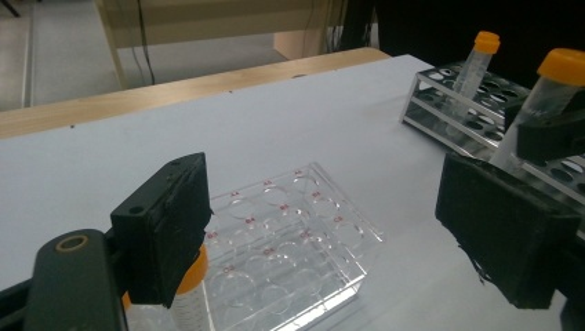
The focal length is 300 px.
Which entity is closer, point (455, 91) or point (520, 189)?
point (520, 189)

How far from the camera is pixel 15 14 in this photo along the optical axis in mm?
2529

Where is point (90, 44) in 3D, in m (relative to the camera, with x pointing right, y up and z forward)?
(-1.504, 0.901, 2.211)

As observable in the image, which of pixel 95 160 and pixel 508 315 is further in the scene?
pixel 95 160

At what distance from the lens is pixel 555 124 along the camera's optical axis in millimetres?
146

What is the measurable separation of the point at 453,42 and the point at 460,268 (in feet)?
3.828

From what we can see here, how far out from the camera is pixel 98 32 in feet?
7.888

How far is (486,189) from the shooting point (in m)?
0.081

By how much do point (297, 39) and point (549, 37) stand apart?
134.1 centimetres

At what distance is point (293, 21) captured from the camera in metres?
1.649

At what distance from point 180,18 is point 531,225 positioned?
1.606 metres

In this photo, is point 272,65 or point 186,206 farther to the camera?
point 272,65

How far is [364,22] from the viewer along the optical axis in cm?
146.6

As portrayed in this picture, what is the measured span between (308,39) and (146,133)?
163.5cm

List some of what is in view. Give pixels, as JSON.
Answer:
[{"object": "clear rack", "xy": [290, 242]}]

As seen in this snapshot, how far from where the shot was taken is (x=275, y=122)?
389 mm

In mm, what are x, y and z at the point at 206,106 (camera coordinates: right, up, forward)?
(-115, 79, 402)

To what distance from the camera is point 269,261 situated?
0.164 metres
